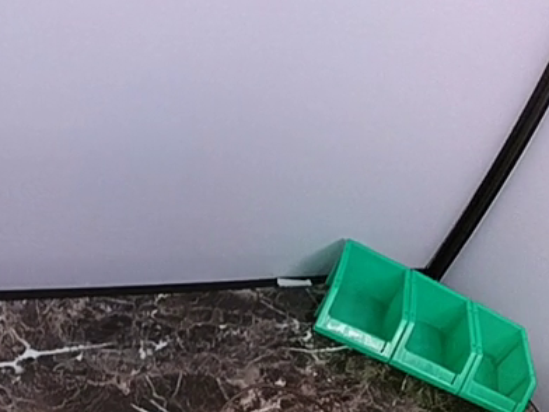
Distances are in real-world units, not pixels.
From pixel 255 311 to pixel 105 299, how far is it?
21.4 centimetres

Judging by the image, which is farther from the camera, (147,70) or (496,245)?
(496,245)

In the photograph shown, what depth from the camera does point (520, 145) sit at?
0.835m

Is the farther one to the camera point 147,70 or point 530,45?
point 530,45

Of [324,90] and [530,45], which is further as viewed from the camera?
[530,45]

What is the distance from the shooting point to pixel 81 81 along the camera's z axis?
455 millimetres

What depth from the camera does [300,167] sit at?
665 millimetres

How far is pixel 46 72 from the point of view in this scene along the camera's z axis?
0.432 m

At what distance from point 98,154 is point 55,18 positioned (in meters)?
0.166

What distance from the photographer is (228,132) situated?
1.897 ft

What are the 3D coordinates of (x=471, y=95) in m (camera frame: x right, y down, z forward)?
(0.322, -0.182, 0.731)

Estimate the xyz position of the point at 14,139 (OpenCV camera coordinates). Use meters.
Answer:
(-0.273, -0.075, 0.455)

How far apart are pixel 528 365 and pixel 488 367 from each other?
0.306 feet

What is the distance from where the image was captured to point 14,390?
17.02 inches

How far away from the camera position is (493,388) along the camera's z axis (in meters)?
0.706

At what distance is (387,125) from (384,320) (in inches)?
12.10

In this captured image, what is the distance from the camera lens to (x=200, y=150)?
576 millimetres

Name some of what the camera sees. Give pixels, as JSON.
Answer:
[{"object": "bin", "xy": [422, 332]}]
